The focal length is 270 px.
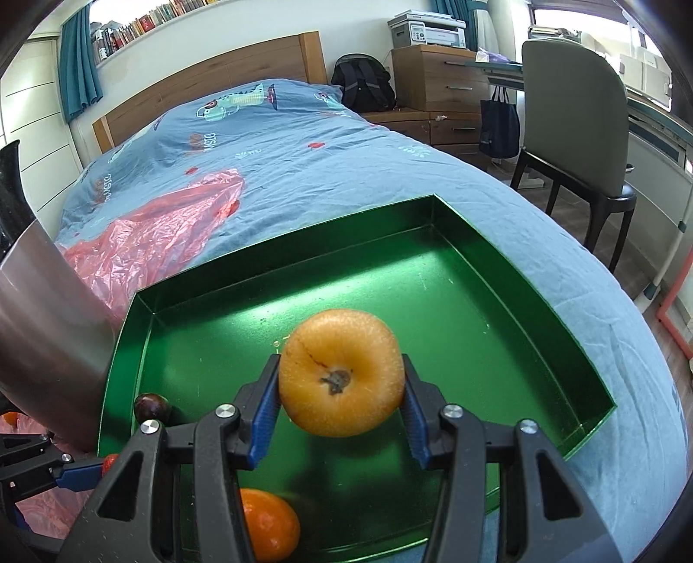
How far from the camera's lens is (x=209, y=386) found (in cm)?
16.0

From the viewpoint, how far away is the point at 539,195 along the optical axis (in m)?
1.222

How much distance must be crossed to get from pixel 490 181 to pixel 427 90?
1.244m

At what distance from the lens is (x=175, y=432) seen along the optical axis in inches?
2.60

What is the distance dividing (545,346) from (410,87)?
166.0 centimetres

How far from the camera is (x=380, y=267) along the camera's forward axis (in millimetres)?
210

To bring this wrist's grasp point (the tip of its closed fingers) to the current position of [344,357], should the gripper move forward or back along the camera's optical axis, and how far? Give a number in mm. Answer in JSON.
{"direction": "back", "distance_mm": 38}

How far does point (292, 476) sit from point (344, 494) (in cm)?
2.9

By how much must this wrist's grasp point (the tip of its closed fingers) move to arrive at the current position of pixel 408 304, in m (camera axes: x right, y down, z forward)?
(0.047, -0.027, 0.051)

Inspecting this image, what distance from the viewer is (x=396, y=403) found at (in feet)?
0.299

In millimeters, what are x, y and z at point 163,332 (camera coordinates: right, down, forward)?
(-159, 38, 203)

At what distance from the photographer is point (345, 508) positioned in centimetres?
9.9

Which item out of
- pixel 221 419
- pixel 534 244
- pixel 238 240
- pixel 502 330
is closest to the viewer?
pixel 221 419

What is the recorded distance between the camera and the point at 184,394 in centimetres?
15.7

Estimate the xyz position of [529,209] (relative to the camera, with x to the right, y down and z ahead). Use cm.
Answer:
(23.0, -9.8, 24.9)

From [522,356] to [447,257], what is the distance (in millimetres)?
101

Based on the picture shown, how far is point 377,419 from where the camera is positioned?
3.43 inches

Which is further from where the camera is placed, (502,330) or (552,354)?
(502,330)

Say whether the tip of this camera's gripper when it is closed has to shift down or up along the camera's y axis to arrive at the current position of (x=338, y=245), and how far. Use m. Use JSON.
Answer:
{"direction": "up", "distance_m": 0.076}

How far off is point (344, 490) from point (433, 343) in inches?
3.98

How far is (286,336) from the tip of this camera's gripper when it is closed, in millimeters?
62

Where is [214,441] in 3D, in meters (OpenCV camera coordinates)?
(-0.036, 0.043, 0.062)

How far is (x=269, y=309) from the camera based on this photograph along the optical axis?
0.656ft

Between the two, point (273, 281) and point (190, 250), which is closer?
point (273, 281)

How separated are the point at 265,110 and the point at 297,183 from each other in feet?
2.841

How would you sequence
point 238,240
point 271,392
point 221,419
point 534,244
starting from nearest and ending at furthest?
1. point 221,419
2. point 271,392
3. point 534,244
4. point 238,240

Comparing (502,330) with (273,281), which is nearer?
(502,330)
